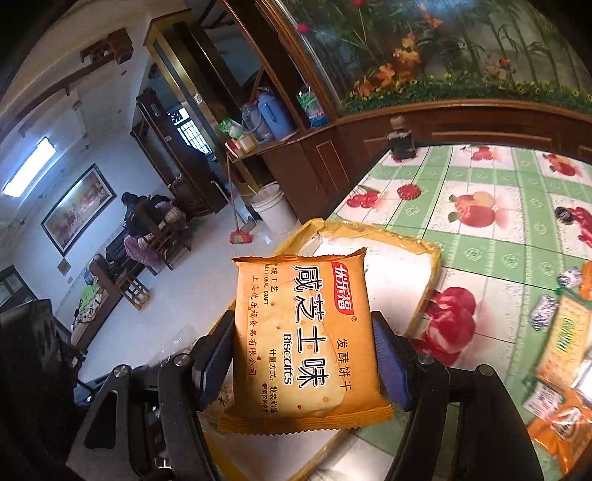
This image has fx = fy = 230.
[INFO] relative depth the point at (147, 134) wrt the point at (145, 101): 1.0 m.
[INFO] farther one between the point at (281, 446) and the point at (229, 267): The point at (229, 267).
[INFO] the point at (147, 134) → the point at (152, 312) length: 3.5 m.
[INFO] farther one between the point at (370, 136) and the point at (151, 217): The point at (151, 217).
[INFO] the point at (152, 312) camera range: 2.2 m.
